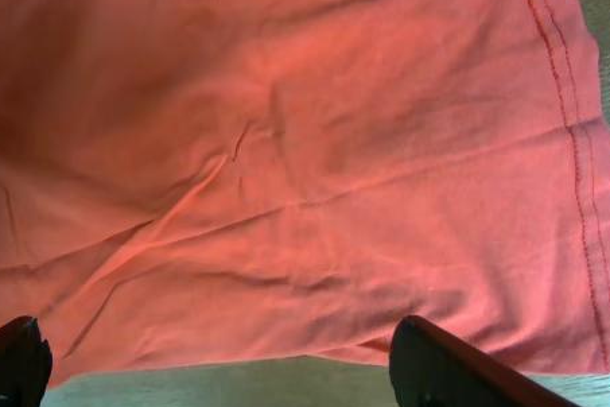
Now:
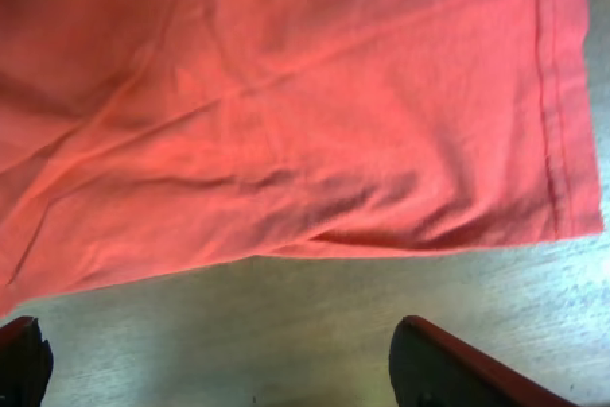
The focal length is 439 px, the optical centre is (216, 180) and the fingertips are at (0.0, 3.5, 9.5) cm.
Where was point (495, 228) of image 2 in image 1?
[542, 354]
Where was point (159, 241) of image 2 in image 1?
[213, 332]
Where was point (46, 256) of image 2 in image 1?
[105, 334]
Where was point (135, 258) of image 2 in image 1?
[189, 345]
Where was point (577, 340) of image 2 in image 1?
out of view
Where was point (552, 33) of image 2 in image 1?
[591, 178]
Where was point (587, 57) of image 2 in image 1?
out of view
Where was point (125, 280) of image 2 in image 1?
[178, 365]
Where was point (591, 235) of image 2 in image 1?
out of view
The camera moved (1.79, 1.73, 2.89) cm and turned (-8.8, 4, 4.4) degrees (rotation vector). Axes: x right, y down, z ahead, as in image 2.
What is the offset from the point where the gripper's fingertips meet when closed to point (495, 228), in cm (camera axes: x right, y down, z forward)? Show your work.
Same point in image 1: (542, 354)
Lens distortion: small, but the point shifts too little to triangulate reliably
Depth by eye ≈ 20.7 cm
Right of the camera = (x - centre x) × depth / focal length = (495 - 216) × 20.7 / 439 = 13.2 cm
Down from the camera = (y - centre y) × depth / focal length = (228 - 180) × 20.7 / 439 = 2.3 cm
Offset = (right, down, depth) - fingertips = (13.2, 2.3, 20.7) - (0.0, 3.5, 9.5) = (13.2, -1.2, 11.2) cm
Would the fingertips close on that exact spot? no
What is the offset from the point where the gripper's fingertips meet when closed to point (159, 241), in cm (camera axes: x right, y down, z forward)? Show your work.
Same point in image 1: (213, 332)
Lens distortion: small
Corrected for the turn = (213, 332) rotated by (8.8, -4, -4.4) degrees = (192, 261)
Disparity in x = 192 - 159 = 33 px
Pixels from centre = 192 - 216 = -24 px
Depth = (focal length × move right - pixels from centre × move ahead) / disparity = (439 × 1.79 - (-24) × 2.89) / 33 = (785.81 - (-69.36)) / 33 = 855.17 / 33 = 25.9 cm
Right of the camera = (x - centre x) × depth / focal length = (159 - 216) × 25.9 / 439 = -3.4 cm
Down from the camera = (y - centre y) × depth / focal length = (241 - 180) × 25.9 / 439 = 3.6 cm
Offset = (right, down, depth) - fingertips = (-3.4, 3.6, 25.9) - (0.0, 3.5, 9.5) = (-3.4, 0.1, 16.4) cm
Would the fingertips close on that exact spot? no
